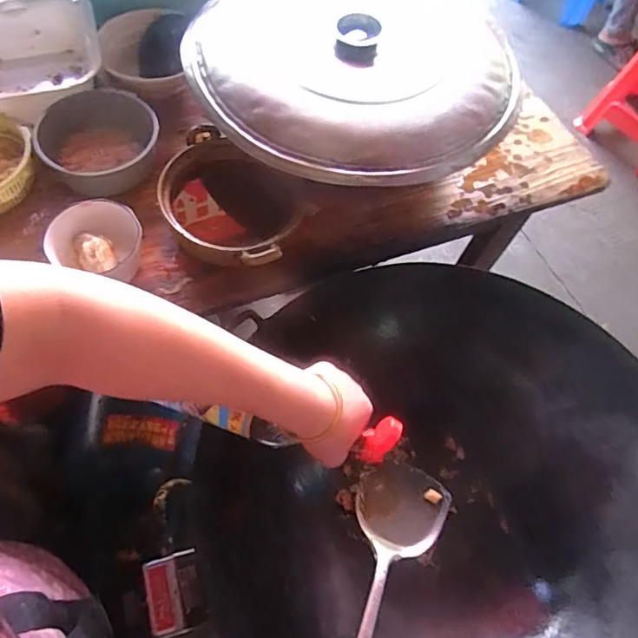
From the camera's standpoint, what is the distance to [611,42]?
2.37m

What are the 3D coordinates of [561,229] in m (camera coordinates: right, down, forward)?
(0.863, -0.320, 1.876)

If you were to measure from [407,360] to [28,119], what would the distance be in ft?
2.03

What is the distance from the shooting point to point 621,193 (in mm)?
1957

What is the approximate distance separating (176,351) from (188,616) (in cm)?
50.3

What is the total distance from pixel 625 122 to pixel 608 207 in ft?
1.49

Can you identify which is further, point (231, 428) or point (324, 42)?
point (324, 42)

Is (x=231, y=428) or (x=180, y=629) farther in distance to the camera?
(x=180, y=629)

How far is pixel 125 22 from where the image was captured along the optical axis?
75.2cm

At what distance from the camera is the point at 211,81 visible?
2.037ft

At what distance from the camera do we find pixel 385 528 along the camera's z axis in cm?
52.9

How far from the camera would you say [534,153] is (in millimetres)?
814

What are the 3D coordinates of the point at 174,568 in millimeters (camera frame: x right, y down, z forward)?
(-198, 343, 673)

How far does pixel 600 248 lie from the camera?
6.168 feet

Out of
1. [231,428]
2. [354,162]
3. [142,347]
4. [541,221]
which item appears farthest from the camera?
[541,221]

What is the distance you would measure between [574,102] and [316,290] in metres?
1.95

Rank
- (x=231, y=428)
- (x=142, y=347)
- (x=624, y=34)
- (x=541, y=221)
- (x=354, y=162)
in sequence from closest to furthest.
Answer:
(x=142, y=347) < (x=231, y=428) < (x=354, y=162) < (x=541, y=221) < (x=624, y=34)

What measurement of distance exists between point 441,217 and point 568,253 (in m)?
1.32

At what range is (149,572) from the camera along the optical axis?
665 mm

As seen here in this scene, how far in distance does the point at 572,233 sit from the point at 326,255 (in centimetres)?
149.4

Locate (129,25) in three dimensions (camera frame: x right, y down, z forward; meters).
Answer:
(-0.289, -0.447, 0.751)

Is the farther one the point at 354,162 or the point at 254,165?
the point at 254,165

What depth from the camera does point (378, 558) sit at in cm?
50.9
